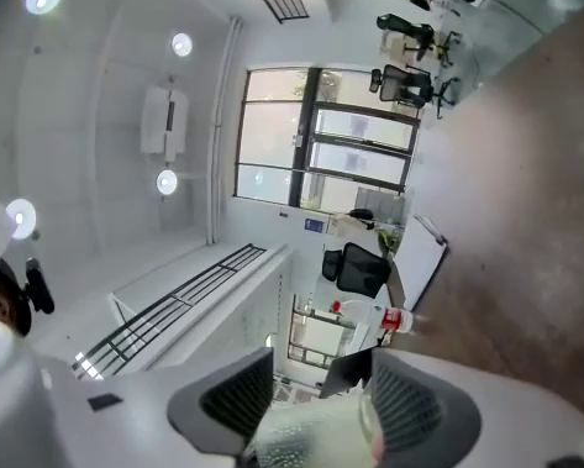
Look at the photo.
[request] What distance is there between the spot at pixel (296, 180) and the spot at pixel (198, 200) (meters)? A rough figure will do. Tell me briefly.
[reply] Looks like 2.8 metres.
[request] Nearer to camera: the spot at pixel (348, 96), or the spot at pixel (159, 236)? Answer in a sentence.
[reply] The nearer one is the spot at pixel (348, 96).
[request] Tell me the distance from the viewpoint to the spot at pixel (296, 180). In meters, please. A rough figure will do. Answer in a sentence.
[reply] I'd estimate 4.5 metres.
[request] Work out whether the spot at pixel (198, 200) or the spot at pixel (426, 171) is the more distant one. Answer in a sentence.
[reply] It would be the spot at pixel (198, 200).
[request] Work out how far the spot at pixel (426, 171) is from the spot at pixel (310, 256). In meters, please. A rough figure will do. Tell me briefly.
[reply] About 4.0 metres.
